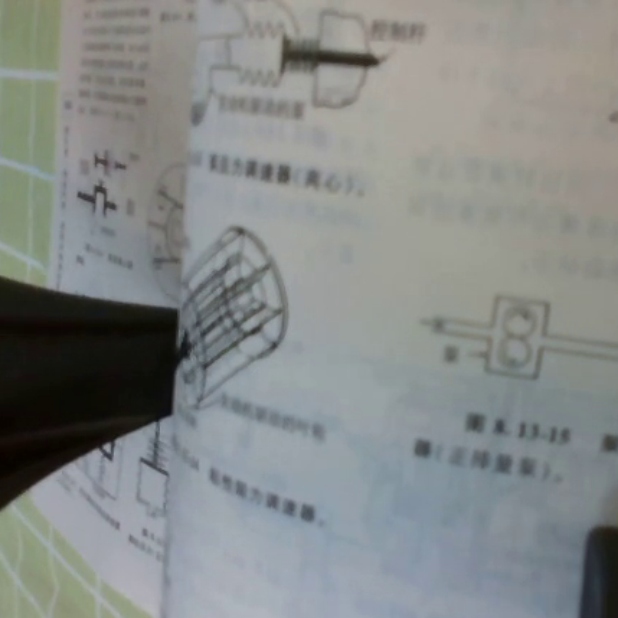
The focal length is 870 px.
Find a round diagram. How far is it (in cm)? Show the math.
Pixel: (166, 211)
Opposite edges: (166, 170), (166, 294)
Apparent size = 294 - 170 = 124 px
Real size: about 3.5 cm
Depth = focal length * real size / apparent size = 870 * 3.5 / 124 = 24.6 cm
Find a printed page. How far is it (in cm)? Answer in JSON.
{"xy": [127, 46], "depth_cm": 26.6}
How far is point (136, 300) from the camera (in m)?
0.27
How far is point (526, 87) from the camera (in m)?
0.12
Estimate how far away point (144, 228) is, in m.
0.26
